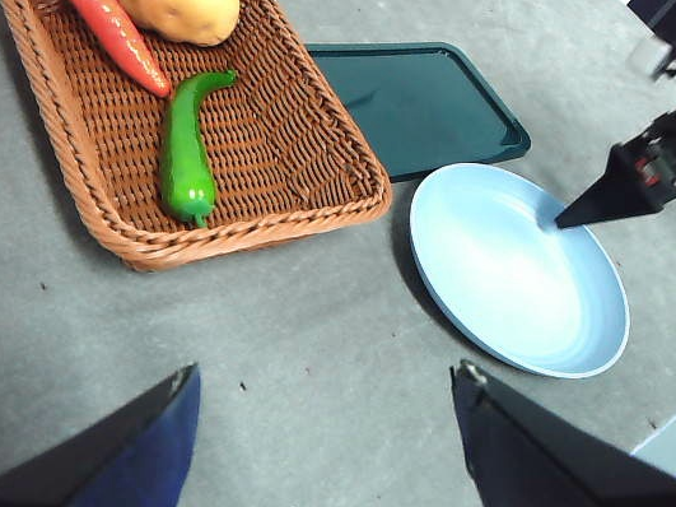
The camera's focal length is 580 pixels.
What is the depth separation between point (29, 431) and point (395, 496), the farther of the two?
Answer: About 5.3 cm further away.
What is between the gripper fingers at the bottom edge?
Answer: Nothing, they are empty.
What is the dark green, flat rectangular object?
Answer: It looks like a tray.
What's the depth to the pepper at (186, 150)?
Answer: 36.5 cm from the camera.
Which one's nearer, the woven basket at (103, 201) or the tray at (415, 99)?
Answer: That would be the woven basket.
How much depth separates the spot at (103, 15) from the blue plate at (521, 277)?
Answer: About 8.8 cm further away.
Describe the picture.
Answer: A brown wicker basket holding a green pepper and other produce-like items sits on a grey surface near a dark green tray and a light blue plate, with a black gripper at the right and gripper fingers at the bottom edge.
